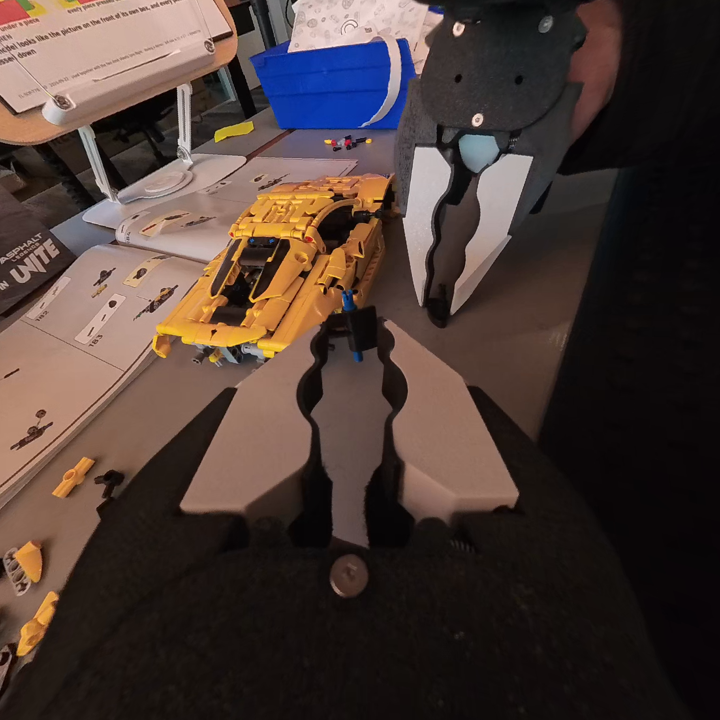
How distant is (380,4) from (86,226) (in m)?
0.558

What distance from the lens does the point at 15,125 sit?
290mm

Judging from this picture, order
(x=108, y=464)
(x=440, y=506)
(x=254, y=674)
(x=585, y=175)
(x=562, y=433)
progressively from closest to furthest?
(x=254, y=674) < (x=440, y=506) < (x=562, y=433) < (x=108, y=464) < (x=585, y=175)

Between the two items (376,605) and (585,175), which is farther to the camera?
(585,175)

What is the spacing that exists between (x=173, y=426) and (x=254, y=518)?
185 millimetres

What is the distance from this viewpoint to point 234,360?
230mm

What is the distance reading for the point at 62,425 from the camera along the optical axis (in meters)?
0.226

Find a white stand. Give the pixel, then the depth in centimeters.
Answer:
[150, 188], 46.7 centimeters

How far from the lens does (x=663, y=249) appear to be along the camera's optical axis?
0.699ft

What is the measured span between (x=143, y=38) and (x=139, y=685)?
1.789ft

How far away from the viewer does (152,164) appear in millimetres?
2303

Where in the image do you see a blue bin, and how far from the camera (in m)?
[331,86], 0.473 m

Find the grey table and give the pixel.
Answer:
(512, 344)

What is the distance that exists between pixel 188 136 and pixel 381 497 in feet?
1.938

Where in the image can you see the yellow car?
(282, 262)

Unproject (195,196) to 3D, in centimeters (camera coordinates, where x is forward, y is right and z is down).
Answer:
(41.8, -21.9, -21.8)

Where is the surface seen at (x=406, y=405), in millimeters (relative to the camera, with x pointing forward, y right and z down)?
(88, 13, 12)

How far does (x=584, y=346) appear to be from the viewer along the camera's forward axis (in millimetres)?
186

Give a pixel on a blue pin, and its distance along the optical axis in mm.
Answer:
[348,300], 141 mm

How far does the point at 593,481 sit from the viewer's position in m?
0.140

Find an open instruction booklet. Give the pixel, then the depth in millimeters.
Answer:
[81,344], 277 millimeters

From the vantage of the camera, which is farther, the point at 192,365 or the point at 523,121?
the point at 192,365

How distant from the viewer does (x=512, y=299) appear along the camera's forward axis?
23.5 centimetres
